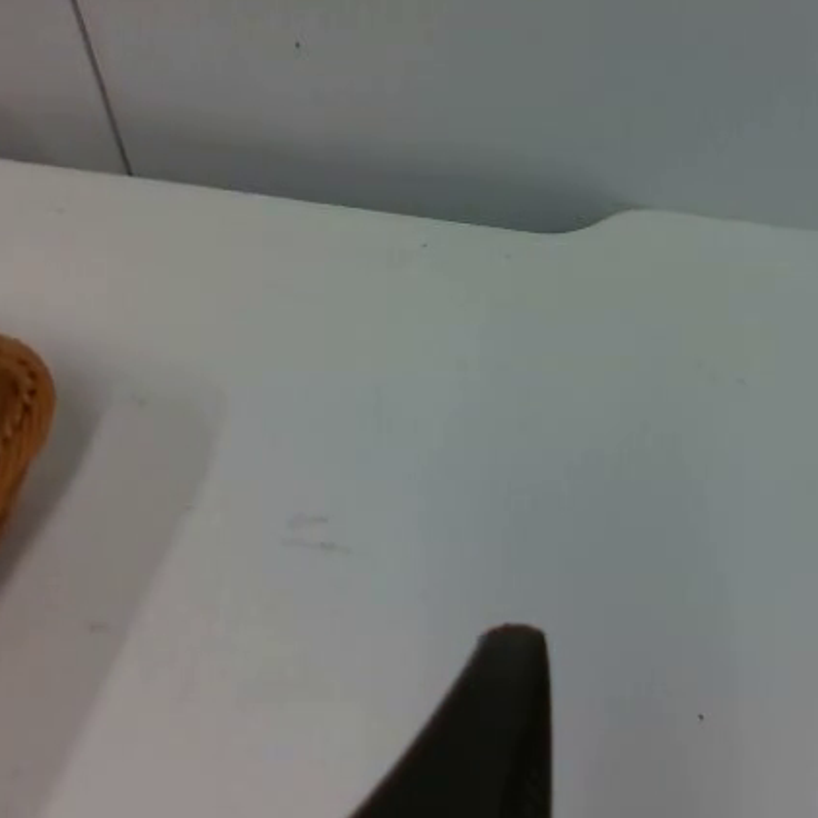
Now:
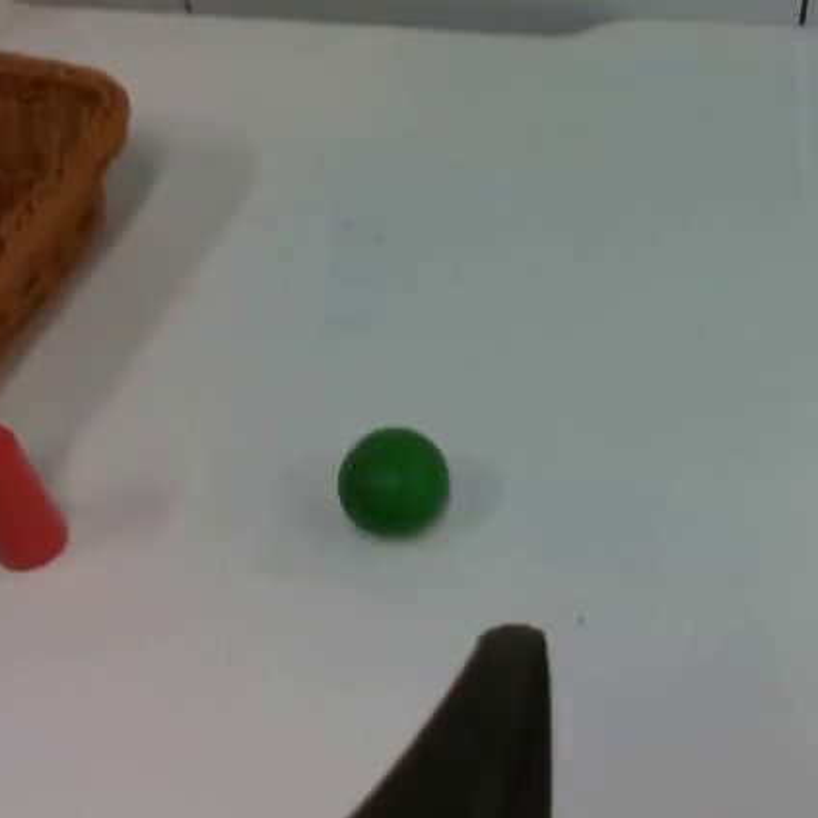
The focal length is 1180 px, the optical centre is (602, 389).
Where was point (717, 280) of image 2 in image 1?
[725, 632]
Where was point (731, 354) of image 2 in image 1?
[736, 753]
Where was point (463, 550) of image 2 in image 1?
out of view
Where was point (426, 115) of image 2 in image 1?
[398, 353]
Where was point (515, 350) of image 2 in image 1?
hidden
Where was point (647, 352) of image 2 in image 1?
[639, 746]
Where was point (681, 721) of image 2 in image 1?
out of view
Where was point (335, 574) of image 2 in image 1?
out of view
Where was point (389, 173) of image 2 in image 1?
[350, 444]
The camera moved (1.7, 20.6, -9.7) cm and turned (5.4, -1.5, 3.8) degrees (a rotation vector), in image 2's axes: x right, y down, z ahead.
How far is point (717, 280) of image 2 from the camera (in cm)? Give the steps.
In image 1: (725, 632)
Lens distortion: small
With the camera's turn undone = (725, 632) rotated by (-5.4, 1.5, -3.8) degrees = (780, 741)
Parallax in y = 741 - 280 = 461 px
Pixels from centre = 741 - 389 = 352 px
Depth = (focal length * move down - pixels from centre * move ahead) / parallax = (1180 * 20.6 - 352 * (-9.7)) / 461 = (24308 - (-3414.4)) / 461 = 27722.4 / 461 = 60.1 cm
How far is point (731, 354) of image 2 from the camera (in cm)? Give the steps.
In image 1: (736, 753)
Lens distortion: small
With the camera's turn undone = (736, 753) rotated by (-5.4, 1.5, -3.8) degrees = (801, 869)
Parallax in y = 869 - 354 = 515 px
Pixels from centre = 869 - 389 = 480 px
Depth = (focal length * move down - pixels from centre * move ahead) / parallax = (1180 * 20.6 - 480 * (-9.7)) / 515 = (24308 - (-4656)) / 515 = 28964 / 515 = 56.2 cm
